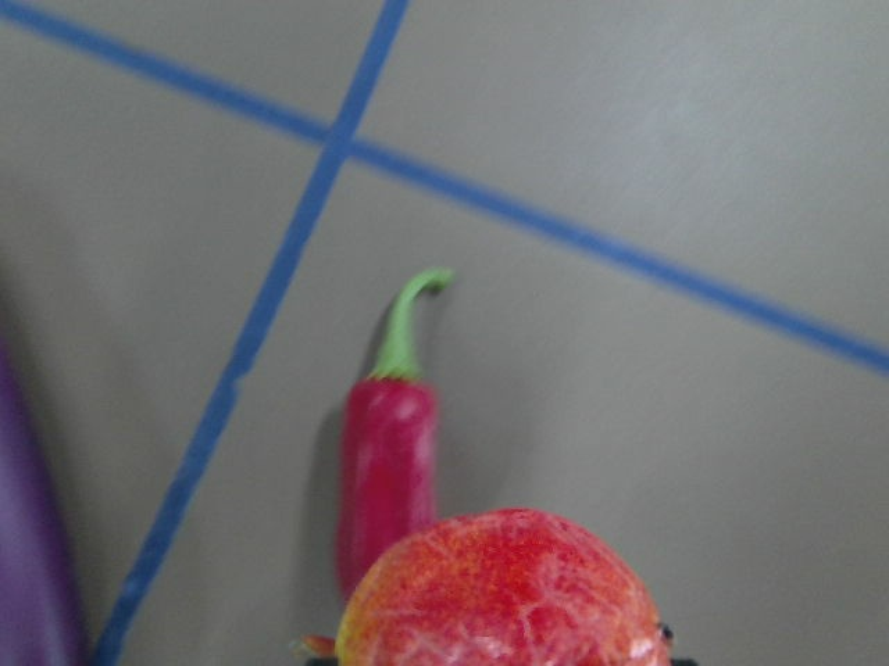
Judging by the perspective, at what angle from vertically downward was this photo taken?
9°
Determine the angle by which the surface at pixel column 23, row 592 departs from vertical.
74°
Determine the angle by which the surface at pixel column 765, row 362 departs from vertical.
90°
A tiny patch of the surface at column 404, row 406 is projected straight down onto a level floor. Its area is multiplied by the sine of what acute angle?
84°
